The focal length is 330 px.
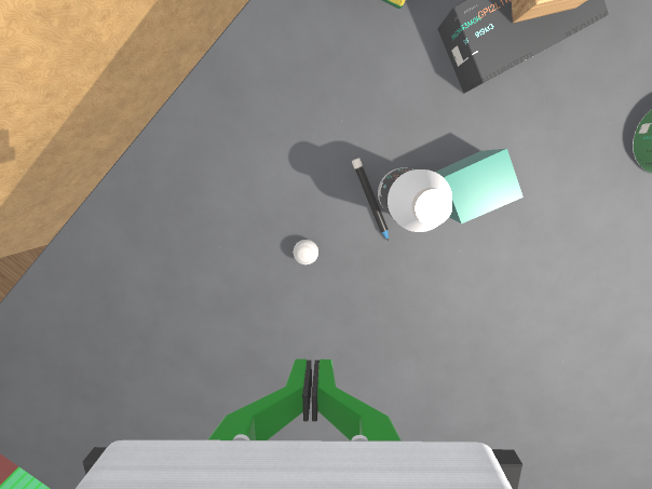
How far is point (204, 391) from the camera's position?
0.486 meters

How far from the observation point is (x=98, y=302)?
45.9 centimetres

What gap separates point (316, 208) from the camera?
0.416 metres

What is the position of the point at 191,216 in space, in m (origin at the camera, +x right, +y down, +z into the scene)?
(-0.170, -0.036, 0.425)

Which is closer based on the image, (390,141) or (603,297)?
(390,141)

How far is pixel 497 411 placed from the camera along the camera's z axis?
0.476 meters

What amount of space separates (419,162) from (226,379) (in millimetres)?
396

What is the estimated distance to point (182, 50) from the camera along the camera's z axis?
696 millimetres

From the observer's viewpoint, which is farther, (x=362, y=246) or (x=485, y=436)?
(x=485, y=436)

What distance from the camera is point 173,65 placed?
711 mm

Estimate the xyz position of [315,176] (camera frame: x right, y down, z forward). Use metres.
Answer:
(-0.012, -0.083, 0.407)

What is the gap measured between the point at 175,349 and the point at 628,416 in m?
0.653

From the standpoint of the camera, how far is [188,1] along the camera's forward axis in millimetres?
600

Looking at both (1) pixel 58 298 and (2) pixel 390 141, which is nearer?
(2) pixel 390 141

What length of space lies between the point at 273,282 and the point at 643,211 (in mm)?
468

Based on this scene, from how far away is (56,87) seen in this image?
0.527 m

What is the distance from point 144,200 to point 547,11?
472 mm
